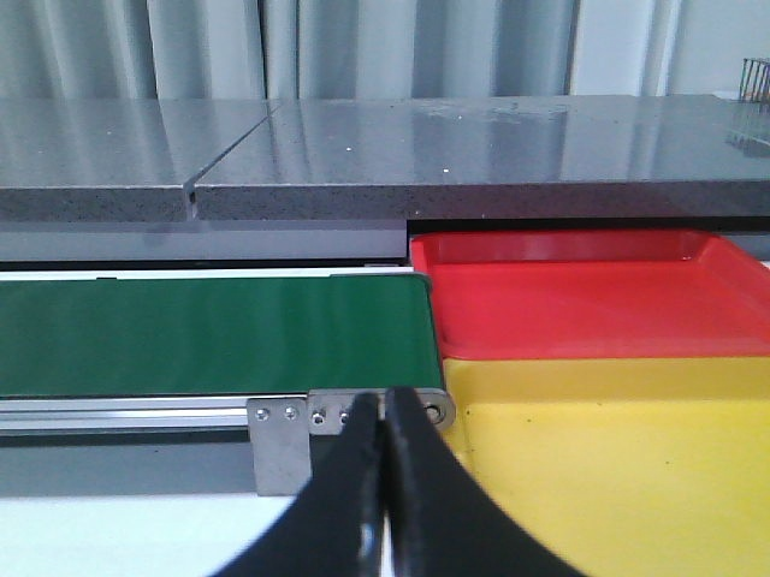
Relative to the gripper in the camera image, which side does the green conveyor belt at (108, 337) occupy, right or left?
[A] right
[B] left
Answer:
B
Would turning the camera left reduce the error in centring the yellow tray at (629, 462)?
[A] no
[B] yes
Answer:
A
